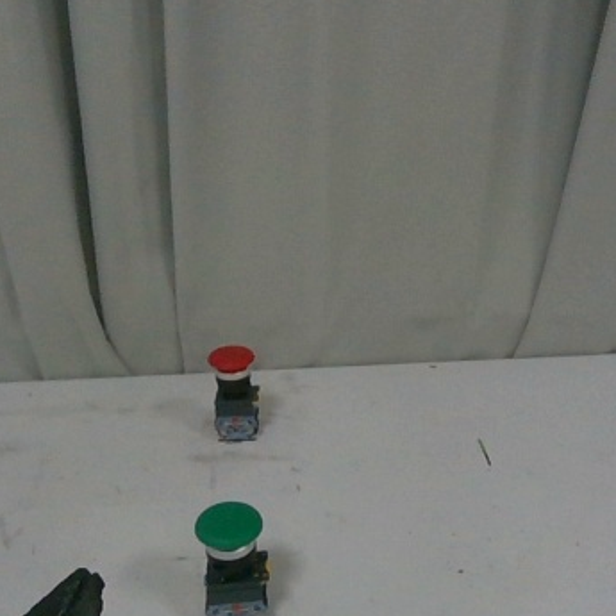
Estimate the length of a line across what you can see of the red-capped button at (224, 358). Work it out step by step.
Real size ≈ 3.6 cm
Opposite edges: (209, 358), (254, 358)
Size in the image = 254 − 209 = 45 px
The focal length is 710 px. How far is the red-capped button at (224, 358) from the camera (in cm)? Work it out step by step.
Distance = focal length × real size ÷ size in the image = 710 × 3.6 ÷ 45 = 56.8 cm
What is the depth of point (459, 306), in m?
0.684
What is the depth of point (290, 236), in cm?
62.5
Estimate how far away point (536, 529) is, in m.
0.502
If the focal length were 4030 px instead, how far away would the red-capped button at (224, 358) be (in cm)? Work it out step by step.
Distance = focal length × real size ÷ size in the image = 4030 × 3.6 ÷ 45 = 322.4 cm
